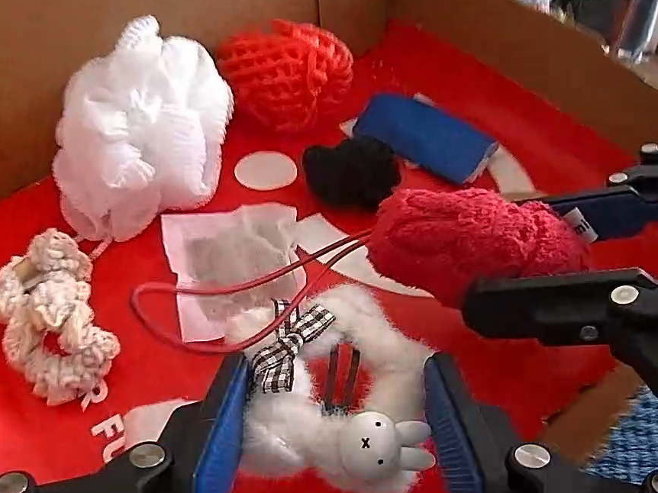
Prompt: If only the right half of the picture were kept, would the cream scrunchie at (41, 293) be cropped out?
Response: Yes

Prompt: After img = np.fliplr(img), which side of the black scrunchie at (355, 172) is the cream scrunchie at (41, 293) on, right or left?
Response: Right

